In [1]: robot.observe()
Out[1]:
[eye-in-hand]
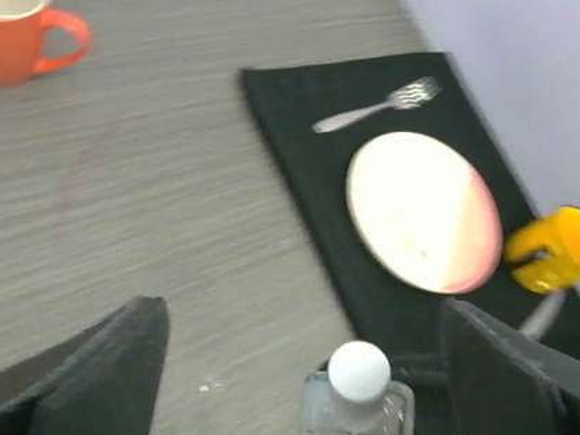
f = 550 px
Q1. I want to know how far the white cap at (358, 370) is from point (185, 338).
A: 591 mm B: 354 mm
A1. B

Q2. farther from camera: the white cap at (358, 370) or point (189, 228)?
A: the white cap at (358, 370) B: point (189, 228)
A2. B

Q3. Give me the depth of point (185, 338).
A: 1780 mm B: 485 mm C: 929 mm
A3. B

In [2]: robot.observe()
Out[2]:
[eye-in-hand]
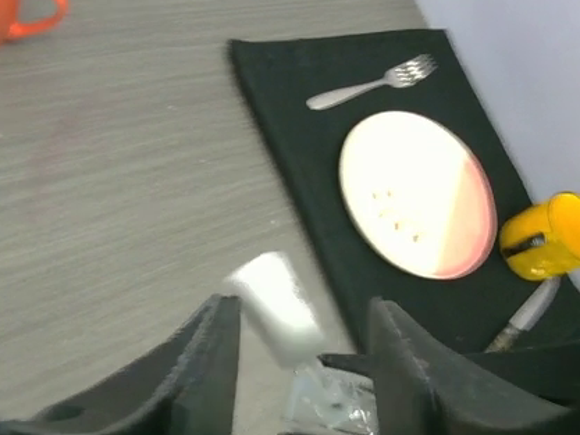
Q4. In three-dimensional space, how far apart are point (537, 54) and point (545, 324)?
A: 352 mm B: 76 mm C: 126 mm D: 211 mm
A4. A

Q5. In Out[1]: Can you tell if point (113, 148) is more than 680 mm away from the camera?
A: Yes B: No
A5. B

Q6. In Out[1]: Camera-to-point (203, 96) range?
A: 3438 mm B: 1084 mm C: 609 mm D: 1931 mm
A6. C

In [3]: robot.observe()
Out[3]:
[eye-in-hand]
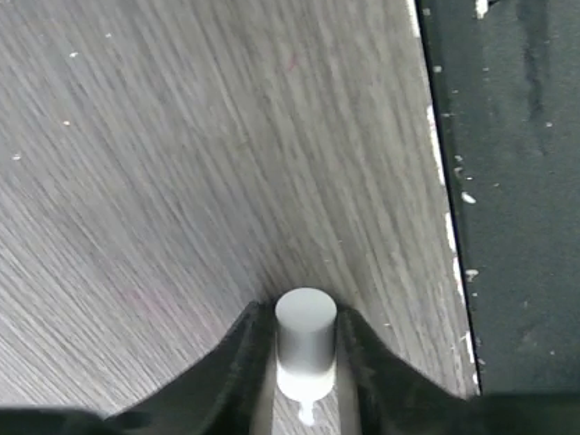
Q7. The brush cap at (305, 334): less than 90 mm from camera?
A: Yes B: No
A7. B

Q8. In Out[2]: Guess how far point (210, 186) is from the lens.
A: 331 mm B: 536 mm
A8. B

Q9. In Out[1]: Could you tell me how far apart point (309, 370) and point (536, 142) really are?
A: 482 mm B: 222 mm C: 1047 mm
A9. A

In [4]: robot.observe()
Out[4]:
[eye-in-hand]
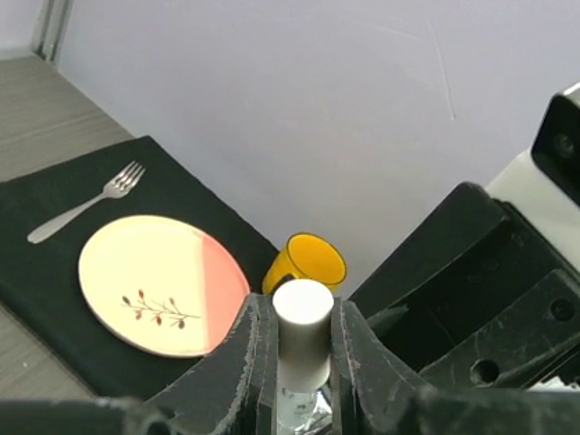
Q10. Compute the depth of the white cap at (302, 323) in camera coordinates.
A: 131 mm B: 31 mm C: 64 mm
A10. A

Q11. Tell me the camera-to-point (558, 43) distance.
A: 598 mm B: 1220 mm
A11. A

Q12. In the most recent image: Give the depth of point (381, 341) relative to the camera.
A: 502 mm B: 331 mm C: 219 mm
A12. C

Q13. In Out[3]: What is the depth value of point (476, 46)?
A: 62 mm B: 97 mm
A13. B

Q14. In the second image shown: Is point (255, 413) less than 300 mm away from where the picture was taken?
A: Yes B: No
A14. B

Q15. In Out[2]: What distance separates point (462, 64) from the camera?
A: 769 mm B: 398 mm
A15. A

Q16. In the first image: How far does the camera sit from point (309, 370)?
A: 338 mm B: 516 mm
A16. B

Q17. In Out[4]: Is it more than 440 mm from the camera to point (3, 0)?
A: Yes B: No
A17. A

